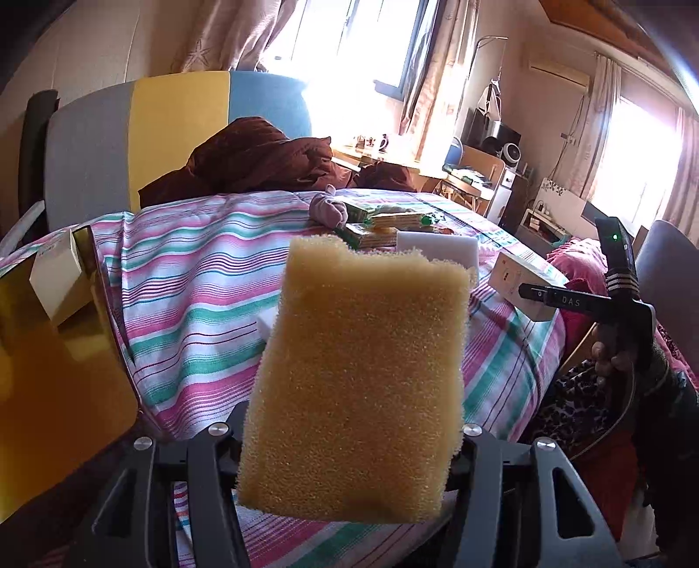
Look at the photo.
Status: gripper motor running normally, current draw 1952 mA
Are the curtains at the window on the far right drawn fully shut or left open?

They are left open, with bright daylight coming through.

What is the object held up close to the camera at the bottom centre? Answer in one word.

Sponge

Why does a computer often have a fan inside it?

The fan moves air over hot parts such as the processor to keep them from overheating.

How far from the camera would you say the spot at pixel (230,375) is?

16.4 centimeters

Camera-to-yellow sponge @ (358,376) range?

6.4 centimeters

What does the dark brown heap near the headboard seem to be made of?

It seems to be made of soft fabric.

How far away from the viewer does the spot at pixel (214,285) sit?

22.3 centimeters

I need to know which is nearer the camera, the striped bedspread @ (197,280) or the spot at pixel (261,516).

the spot at pixel (261,516)

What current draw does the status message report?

1952 mA

